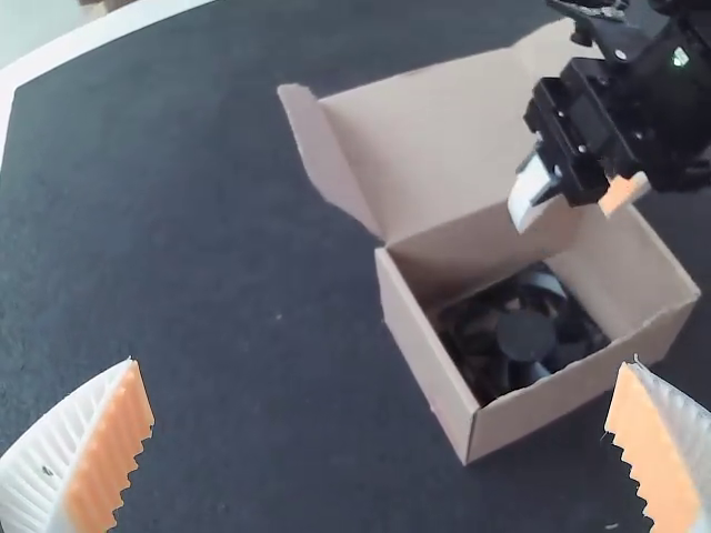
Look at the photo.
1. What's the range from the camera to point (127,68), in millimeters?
About 721 mm
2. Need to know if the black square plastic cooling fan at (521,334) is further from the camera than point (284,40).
No
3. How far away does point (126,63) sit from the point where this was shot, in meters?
About 0.728 m
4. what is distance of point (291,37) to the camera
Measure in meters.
About 0.712 m
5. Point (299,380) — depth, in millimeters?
About 429 mm
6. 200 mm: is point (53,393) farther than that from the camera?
Yes
